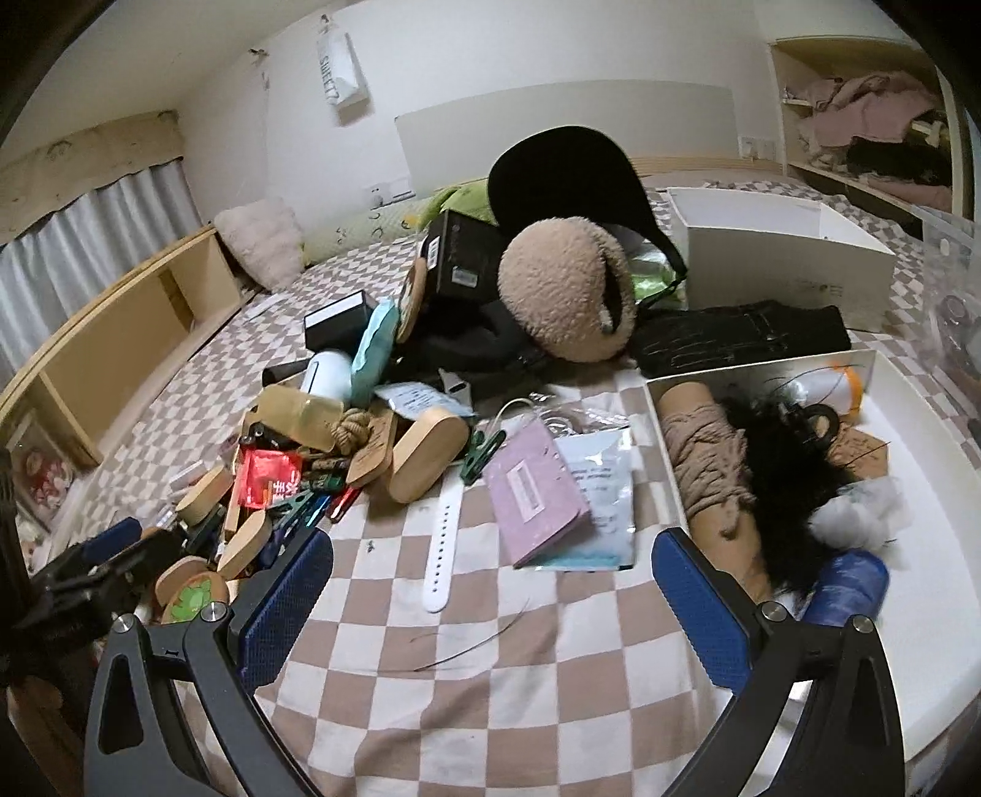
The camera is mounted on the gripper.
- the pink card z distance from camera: 25.4 cm
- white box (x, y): [779, 252]
